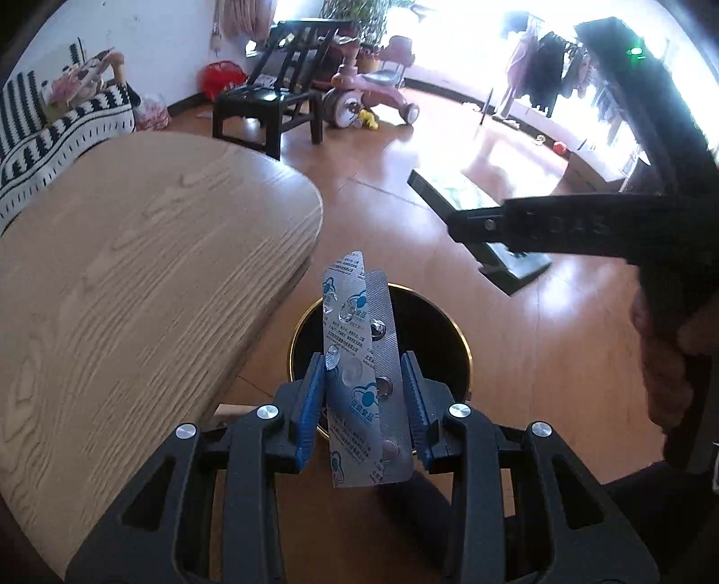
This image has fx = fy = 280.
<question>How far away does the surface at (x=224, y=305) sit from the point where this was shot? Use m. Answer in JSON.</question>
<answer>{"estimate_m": 0.142}</answer>
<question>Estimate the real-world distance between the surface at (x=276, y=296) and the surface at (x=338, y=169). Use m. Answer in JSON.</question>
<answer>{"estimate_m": 1.030}</answer>
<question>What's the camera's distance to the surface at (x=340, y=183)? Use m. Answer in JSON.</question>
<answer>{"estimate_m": 0.992}</answer>
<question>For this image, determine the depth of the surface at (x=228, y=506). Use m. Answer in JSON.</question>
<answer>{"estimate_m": 0.040}</answer>
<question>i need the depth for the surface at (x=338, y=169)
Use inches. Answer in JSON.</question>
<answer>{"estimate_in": 41.4}</answer>
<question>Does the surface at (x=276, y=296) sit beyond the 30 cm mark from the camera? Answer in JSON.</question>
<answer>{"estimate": false}</answer>
